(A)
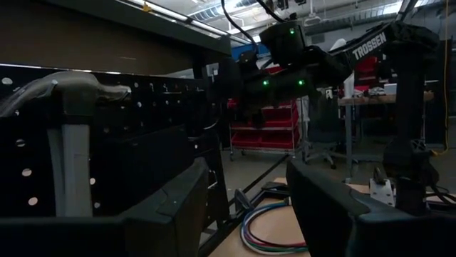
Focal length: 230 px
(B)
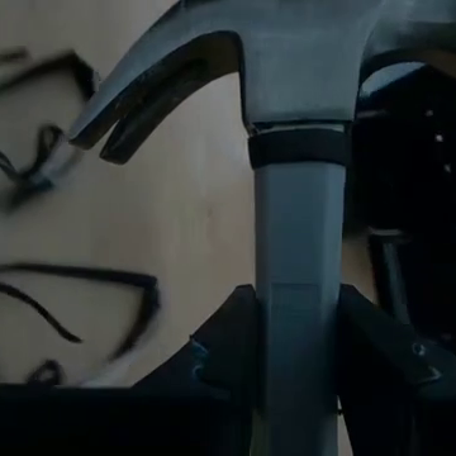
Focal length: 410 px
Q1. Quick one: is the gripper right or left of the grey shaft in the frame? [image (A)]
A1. right

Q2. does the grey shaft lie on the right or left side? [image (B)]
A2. right

